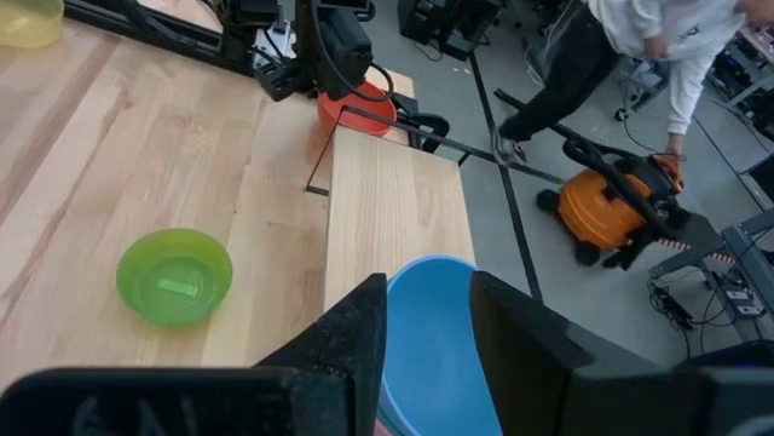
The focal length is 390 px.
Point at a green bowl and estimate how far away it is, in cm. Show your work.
Position in the image: (173, 274)
Endpoints: (174, 229), (174, 323)
Size in the image = 323 - 229 = 94 px
True size: about 11.0 cm
Depth = focal length * true size / size in the image = 390 * 11.0 / 94 = 45.6 cm
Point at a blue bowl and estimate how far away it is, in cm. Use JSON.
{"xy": [437, 400], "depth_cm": 33.1}
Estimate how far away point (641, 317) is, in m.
2.16
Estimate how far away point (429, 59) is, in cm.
284.9
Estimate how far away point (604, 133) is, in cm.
333.9
